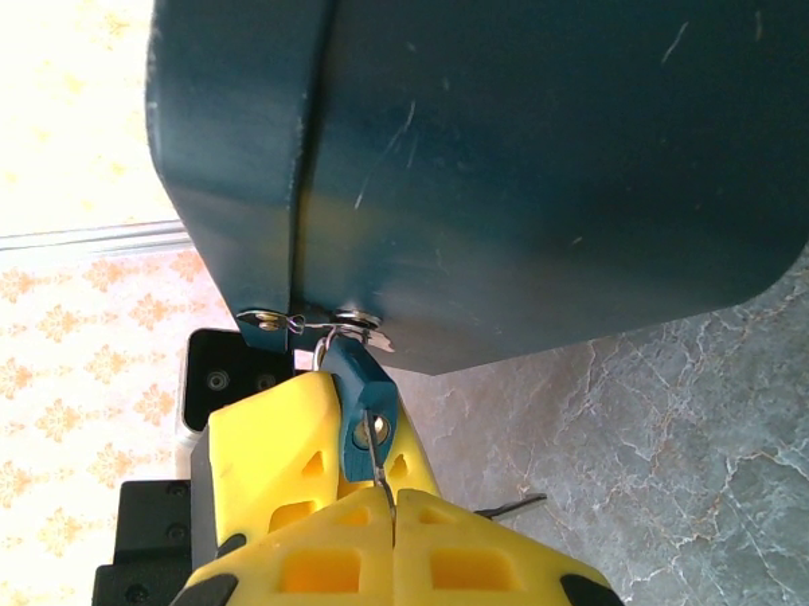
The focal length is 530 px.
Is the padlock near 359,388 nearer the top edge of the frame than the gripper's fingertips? yes
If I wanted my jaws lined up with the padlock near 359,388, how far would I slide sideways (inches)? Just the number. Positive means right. -0.3
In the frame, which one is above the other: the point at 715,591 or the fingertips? the fingertips
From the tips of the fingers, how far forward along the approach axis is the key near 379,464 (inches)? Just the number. 0.8
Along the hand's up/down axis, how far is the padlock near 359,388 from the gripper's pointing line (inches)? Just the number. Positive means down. -0.4
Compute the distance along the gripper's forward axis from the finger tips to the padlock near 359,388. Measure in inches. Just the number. 0.9
